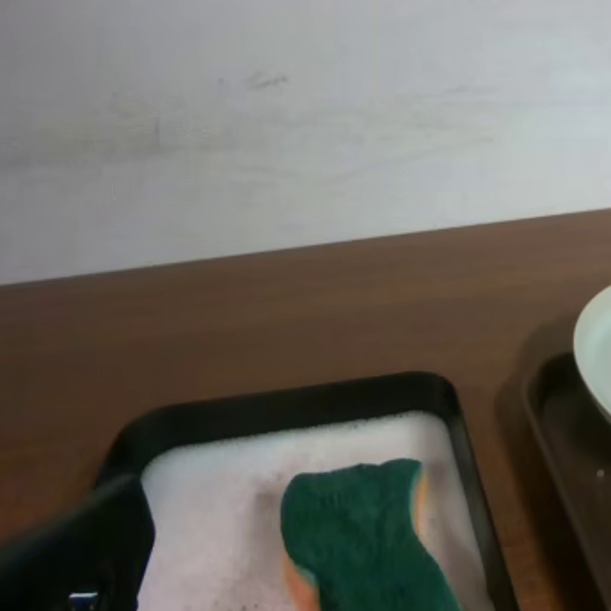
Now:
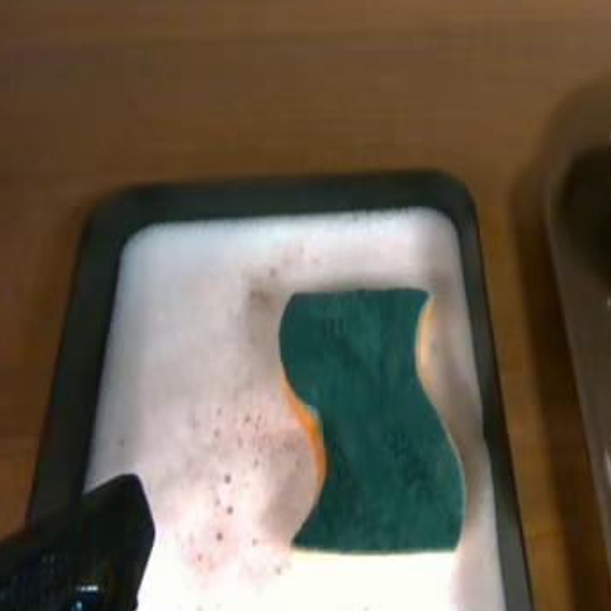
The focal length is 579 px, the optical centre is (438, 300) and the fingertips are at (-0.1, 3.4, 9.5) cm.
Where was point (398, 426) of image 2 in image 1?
[397, 585]
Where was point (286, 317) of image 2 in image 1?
[288, 494]
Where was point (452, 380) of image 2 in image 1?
[452, 551]
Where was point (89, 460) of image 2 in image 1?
out of view
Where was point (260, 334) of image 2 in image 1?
[263, 529]
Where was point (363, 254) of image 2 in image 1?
[362, 453]
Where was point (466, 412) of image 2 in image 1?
[469, 579]
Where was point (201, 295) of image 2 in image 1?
[210, 501]
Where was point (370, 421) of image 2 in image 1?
[367, 582]
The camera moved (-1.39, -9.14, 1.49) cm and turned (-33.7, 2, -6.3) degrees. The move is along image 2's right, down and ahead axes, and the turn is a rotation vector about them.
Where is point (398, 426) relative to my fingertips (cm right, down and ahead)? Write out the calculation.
Same point in image 1: (397, 585)
Lens distortion: small
With the camera's turn undone = (397, 585) rotated by (33.7, -2, 6.3) degrees = (371, 218)
Parallax in y = 218 - 426 = -208 px
Pixels from centre = 218 - 300 = -82 px
Depth = (focal length × move down - pixels from centre × move ahead) / parallax = (579 × (-9.14) - (-82) × 1.49) / (-208) = (-5292.06 - (-122.18)) / (-208) = -5169.88 / (-208) = 24.9 cm
Right of the camera = (x - centre x) × depth / focal length = (398 - 438) × 24.9 / 579 = -1.7 cm
Down from the camera = (y - centre y) × depth / focal length = (426 - 300) × 24.9 / 579 = 5.4 cm
From the fingertips = (right, down, depth) - fingertips = (-1.7, 5.4, 24.9) - (-0.1, 3.4, 9.5) = (-1.6, 2.0, 15.4) cm
Between the fingers? no
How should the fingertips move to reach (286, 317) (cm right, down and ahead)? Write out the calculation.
Same point in image 1: (288, 494)
Lens distortion: small
With the camera's turn undone = (288, 494) rotated by (33.7, -2, 6.3) degrees = (266, 125)
Parallax in y = 125 - 317 = -192 px
Pixels from centre = 125 - 300 = -175 px
Depth = (focal length × move down - pixels from centre × move ahead) / parallax = (579 × (-9.14) - (-175) × 1.49) / (-192) = (-5292.06 - (-260.75)) / (-192) = -5031.31 / (-192) = 26.2 cm
Right of the camera = (x - centre x) × depth / focal length = (286 - 438) × 26.2 / 579 = -6.9 cm
Down from the camera = (y - centre y) × depth / focal length = (317 - 300) × 26.2 / 579 = 0.8 cm
From the fingertips = (right, down, depth) - fingertips = (-6.9, 0.8, 26.2) - (-0.1, 3.4, 9.5) = (-6.8, -2.6, 16.7) cm
Between the fingers? no
